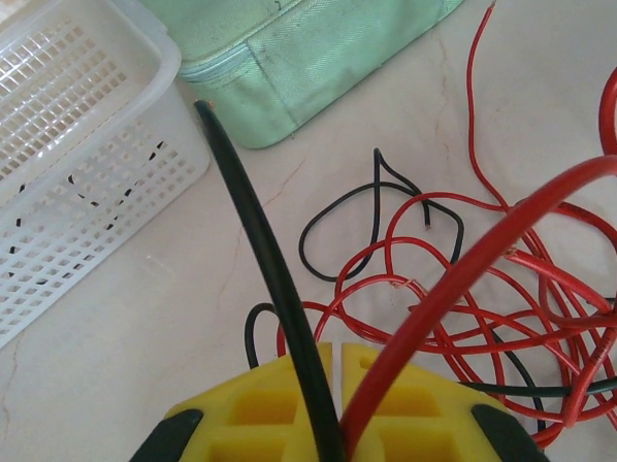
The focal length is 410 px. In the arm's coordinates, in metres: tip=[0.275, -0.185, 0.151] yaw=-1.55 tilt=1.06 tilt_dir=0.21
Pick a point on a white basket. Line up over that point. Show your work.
White basket: pixel (101, 142)
Where the gripper would land: (425, 424)
Gap right in the picture ≈ -0.156 m
Gap up in the picture ≈ 0.144 m
Picture right, in the arm's axes = (cos(yaw), sin(yaw)) = (cos(-1.55), sin(-1.55)) = (0.021, -1.000)
Picture up, in the arm's axes = (-sin(yaw), cos(yaw)) = (1.000, 0.021)
Move = gap right × picture right + gap up × picture up = -0.156 × (0.021, -1.000) + 0.144 × (1.000, 0.021) = (0.141, 0.159) m
Target = tip + move = (0.275, -0.185) + (0.141, 0.159) = (0.416, -0.026) m
Length of the move = √(0.141² + 0.159²) = 0.213 m
Lined up before moving (within 0.02 m)? 0.213 ≥ 0.02, so no
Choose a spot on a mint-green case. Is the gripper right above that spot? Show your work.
Mint-green case: pixel (275, 41)
Where the gripper would land: (425, 424)
Gap right in the picture ≈ -0.058 m
Gap up in the picture ≈ 0.224 m
Picture right, in the arm's axes = (cos(yaw), sin(yaw)) = (cos(-1.55), sin(-1.55)) = (0.021, -1.000)
Picture up, in the arm's axes = (-sin(yaw), cos(yaw)) = (1.000, 0.021)
Move = gap right × picture right + gap up × picture up = -0.058 × (0.021, -1.000) + 0.224 × (1.000, 0.021) = (0.223, 0.063) m
Target = tip + move = (0.275, -0.185) + (0.223, 0.063) = (0.498, -0.122) m
Length of the move = √(0.223² + 0.063²) = 0.232 m
Lined up (within 0.02 m)? 0.232 ≥ 0.02, so no
